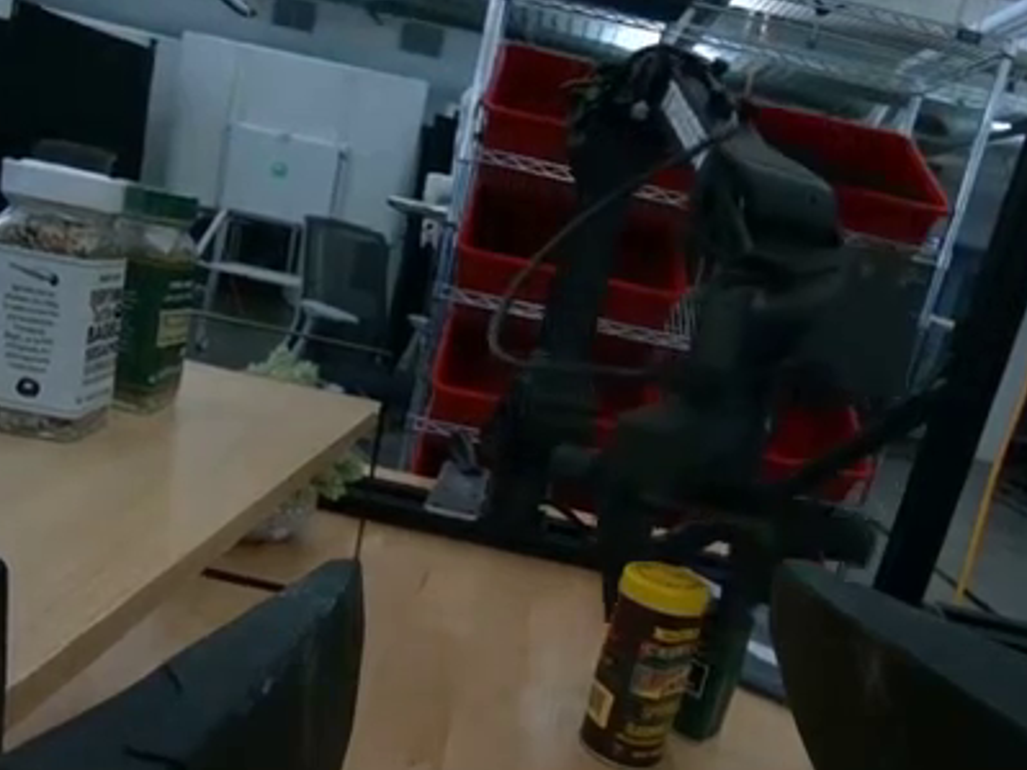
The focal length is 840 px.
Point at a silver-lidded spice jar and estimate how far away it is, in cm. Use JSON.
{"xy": [50, 279], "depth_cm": 31.9}
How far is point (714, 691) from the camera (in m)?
0.503
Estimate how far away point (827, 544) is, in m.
0.415
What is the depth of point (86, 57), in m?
3.913
